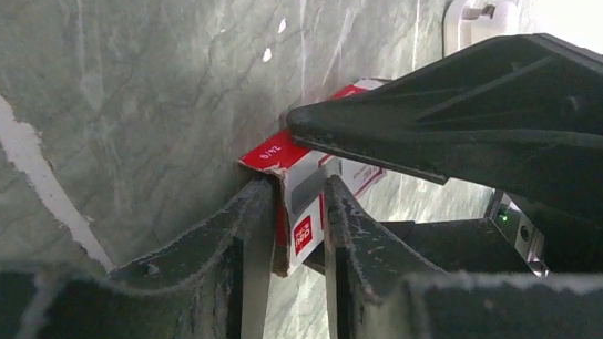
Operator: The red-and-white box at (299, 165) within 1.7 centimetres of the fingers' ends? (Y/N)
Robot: Y
